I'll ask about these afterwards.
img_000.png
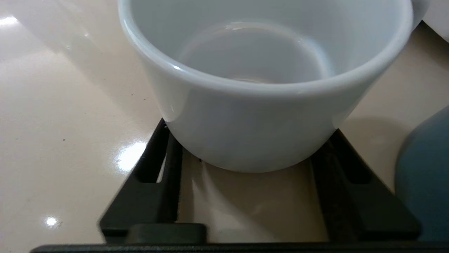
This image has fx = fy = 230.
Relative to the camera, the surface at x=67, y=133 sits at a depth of 4.4 inches.
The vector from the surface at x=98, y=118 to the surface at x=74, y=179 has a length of 1.2 inches.
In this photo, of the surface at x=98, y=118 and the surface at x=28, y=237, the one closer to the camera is the surface at x=28, y=237.
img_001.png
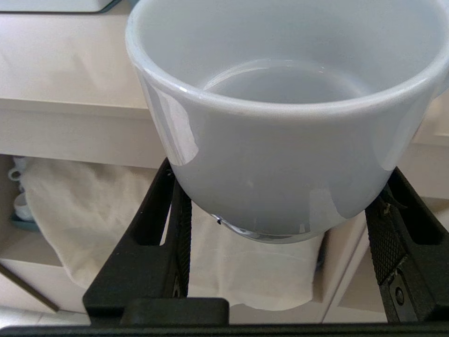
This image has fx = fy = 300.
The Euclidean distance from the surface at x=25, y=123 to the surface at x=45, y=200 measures 16.4 inches.
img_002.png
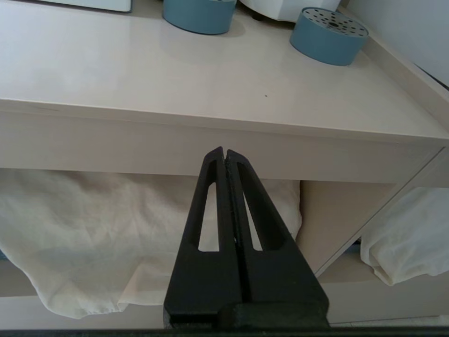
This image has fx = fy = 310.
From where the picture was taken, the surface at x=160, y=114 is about 12.5 inches away.
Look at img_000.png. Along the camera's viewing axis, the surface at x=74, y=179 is 4.1 inches out.
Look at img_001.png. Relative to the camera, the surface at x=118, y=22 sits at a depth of 19.7 inches.
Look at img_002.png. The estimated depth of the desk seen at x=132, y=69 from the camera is 14.3 inches.
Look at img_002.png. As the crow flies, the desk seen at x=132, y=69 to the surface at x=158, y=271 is 18.7 inches.
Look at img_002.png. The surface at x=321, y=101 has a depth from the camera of 16.6 inches.
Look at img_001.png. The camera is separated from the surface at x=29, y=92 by 14.5 inches.
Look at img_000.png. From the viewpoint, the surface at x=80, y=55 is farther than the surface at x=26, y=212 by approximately 1.6 inches.
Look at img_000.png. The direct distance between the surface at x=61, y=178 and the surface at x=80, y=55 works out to 2.9 inches.
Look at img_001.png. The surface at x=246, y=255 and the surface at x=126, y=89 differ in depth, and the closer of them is the surface at x=126, y=89.
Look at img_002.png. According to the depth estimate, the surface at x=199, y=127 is 13.4 inches from the camera.
